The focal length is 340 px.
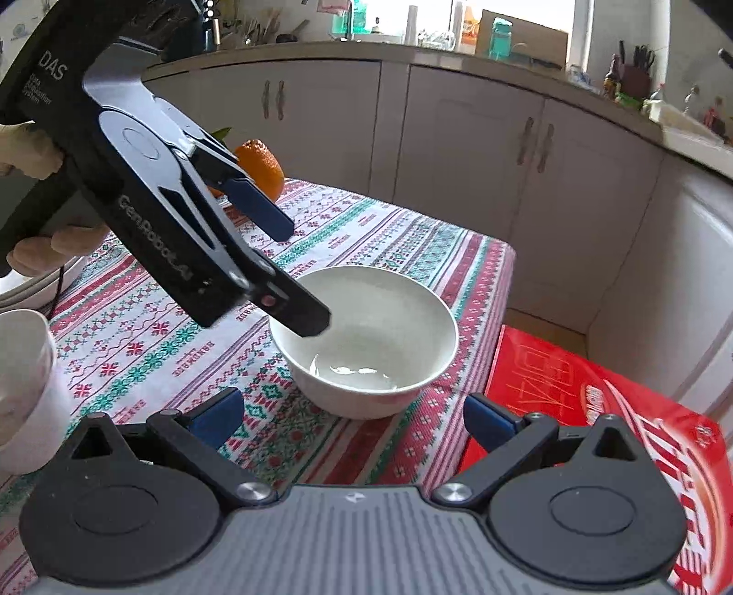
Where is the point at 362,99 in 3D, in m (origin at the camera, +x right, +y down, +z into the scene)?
(0.020, -0.636, 0.863)

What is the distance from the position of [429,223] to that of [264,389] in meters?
0.321

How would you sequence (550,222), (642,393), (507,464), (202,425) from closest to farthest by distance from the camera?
(507,464)
(202,425)
(642,393)
(550,222)

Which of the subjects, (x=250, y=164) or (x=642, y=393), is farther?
(x=250, y=164)

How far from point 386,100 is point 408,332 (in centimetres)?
87.8

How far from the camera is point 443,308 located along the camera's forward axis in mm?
211

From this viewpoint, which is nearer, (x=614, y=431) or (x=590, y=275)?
(x=614, y=431)

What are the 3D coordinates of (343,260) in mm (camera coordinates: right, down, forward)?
(-13, -55, 347)

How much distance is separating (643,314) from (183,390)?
0.906 meters

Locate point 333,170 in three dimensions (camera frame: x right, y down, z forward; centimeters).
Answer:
(-7.2, -47.2, 104.5)

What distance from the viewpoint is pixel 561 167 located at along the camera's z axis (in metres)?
0.737

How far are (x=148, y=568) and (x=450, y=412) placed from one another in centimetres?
20.7

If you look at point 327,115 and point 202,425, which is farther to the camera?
point 327,115

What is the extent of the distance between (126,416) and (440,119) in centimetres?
96.0

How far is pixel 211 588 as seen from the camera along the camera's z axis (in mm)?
32

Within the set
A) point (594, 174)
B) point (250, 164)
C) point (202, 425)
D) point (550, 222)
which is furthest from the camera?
point (550, 222)

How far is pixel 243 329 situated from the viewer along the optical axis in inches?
10.13

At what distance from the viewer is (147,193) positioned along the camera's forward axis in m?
0.078

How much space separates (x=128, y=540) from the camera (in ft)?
0.116

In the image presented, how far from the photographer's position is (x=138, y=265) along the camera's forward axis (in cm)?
31.3

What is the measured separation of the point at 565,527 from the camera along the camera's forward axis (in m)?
0.039

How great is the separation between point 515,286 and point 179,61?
153.9cm

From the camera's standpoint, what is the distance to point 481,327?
0.284 m
